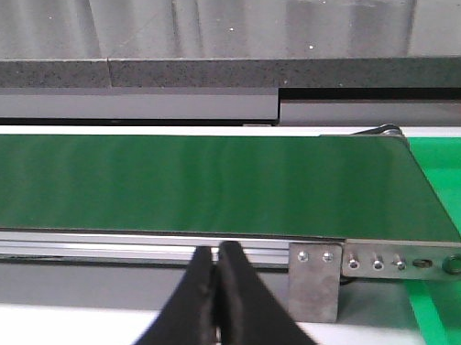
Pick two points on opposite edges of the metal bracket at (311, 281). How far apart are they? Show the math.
Actual size ~ 3.3 cm
Endpoints: (288, 281), (339, 283)
Size in the image = sqrt((339 - 288)**2 + (283 - 281)**2) = 51 px
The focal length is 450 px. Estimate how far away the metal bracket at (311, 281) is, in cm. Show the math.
Distance = focal length * actual size / size in the image = 450 * 3.3 / 51 = 29.1 cm
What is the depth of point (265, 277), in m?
0.33
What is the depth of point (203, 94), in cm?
61.2
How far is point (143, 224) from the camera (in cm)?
31.4
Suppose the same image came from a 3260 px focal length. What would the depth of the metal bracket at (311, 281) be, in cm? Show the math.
Distance = focal length * actual size / size in the image = 3260 * 3.3 / 51 = 210.9 cm
